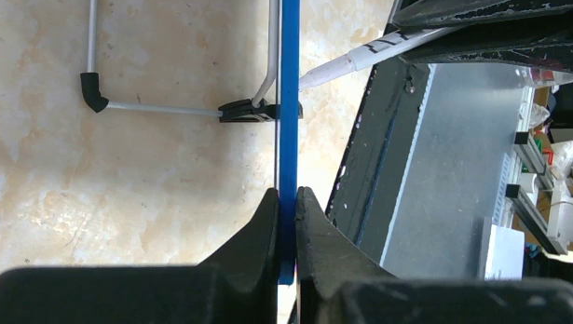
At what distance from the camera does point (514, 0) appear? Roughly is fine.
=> 14 centimetres
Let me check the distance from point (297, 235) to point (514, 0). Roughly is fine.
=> 12 centimetres
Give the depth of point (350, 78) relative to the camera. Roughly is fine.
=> 46 centimetres
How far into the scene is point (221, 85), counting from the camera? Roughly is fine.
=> 33 centimetres
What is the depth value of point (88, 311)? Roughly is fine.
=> 3 centimetres
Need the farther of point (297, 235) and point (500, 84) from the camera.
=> Point (500, 84)
